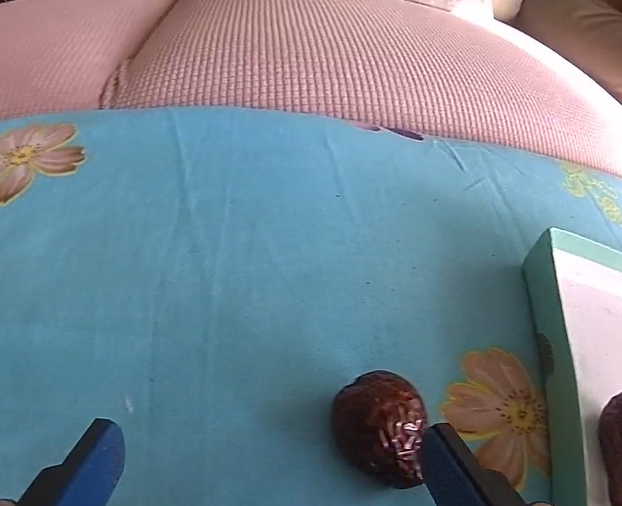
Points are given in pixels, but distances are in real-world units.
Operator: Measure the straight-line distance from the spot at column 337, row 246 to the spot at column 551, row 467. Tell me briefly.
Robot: My estimate is 149 mm.
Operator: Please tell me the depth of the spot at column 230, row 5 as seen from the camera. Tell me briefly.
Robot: Roughly 458 mm from the viewpoint.
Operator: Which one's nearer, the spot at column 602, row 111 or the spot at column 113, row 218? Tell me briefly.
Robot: That would be the spot at column 113, row 218.
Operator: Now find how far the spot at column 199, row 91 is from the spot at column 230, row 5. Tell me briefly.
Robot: Looks like 223 mm.
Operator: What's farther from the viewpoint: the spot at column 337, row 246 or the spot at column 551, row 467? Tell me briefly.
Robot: The more distant is the spot at column 337, row 246.
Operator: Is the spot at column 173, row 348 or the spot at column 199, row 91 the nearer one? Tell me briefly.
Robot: It's the spot at column 173, row 348.
